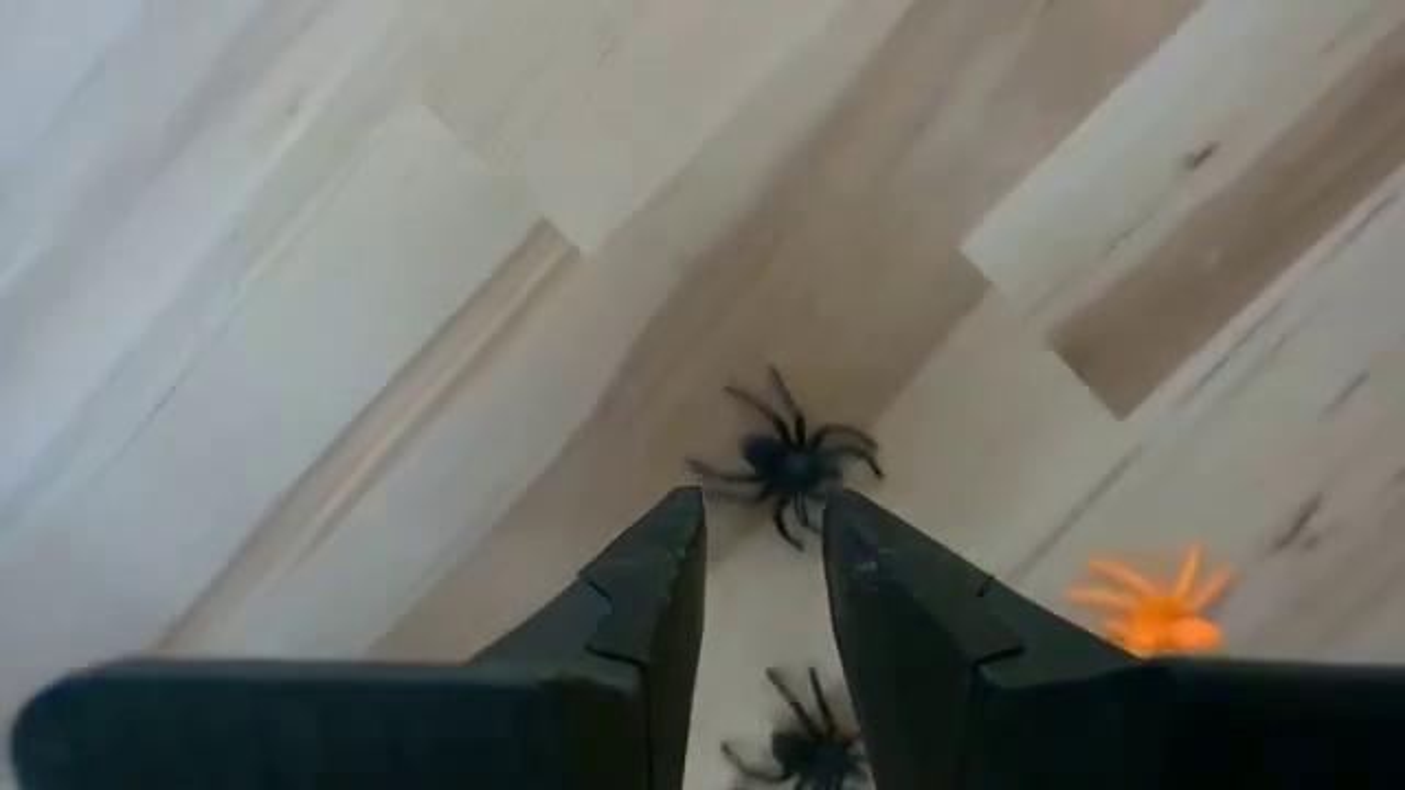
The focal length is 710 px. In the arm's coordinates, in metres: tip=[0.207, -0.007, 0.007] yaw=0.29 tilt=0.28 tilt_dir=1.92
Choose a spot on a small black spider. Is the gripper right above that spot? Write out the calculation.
Small black spider: at (793, 459)
Where the gripper would land: (765, 497)
Error right in the picture ≈ 0.005 m
Error up in the picture ≈ 0.008 m
Picture right, in the arm's axes = (cos(yaw), sin(yaw)) = (cos(0.29), sin(0.29)) = (0.958, 0.286)
Picture up, in the arm's axes = (-sin(yaw), cos(yaw)) = (-0.286, 0.958)
Move = error right × picture right + error up × picture up = 0.005 × (0.958, 0.286) + 0.008 × (-0.286, 0.958) = (0.003, 0.009) m
New position = tip + move = (0.207, -0.007) + (0.003, 0.009) = (0.210, 0.002) m
Distance to move = √(0.003² + 0.009²) = 0.009 m
Lined up (within 0.02 m)? 0.009 < 0.02, so yes
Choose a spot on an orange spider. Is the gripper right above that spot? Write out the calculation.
Orange spider: at (1158, 624)
Where the gripper would land: (765, 497)
Error right in the picture ≈ 0.073 m
Error up in the picture ≈ -0.023 m
Picture right, in the arm's axes = (cos(yaw), sin(yaw)) = (cos(0.29), sin(0.29)) = (0.958, 0.286)
Picture up, in the arm's axes = (-sin(yaw), cos(yaw)) = (-0.286, 0.958)
Move = error right × picture right + error up × picture up = 0.073 × (0.958, 0.286) + (-0.023) × (-0.286, 0.958) = (0.077, -0.001) m
New position = tip + move = (0.207, -0.007) + (0.077, -0.001) = (0.284, -0.008) m
Distance to move = √(0.077² + (-0.001)²) = 0.077 m
Lined up (within 0.02 m)? 0.077 ≥ 0.02, so no
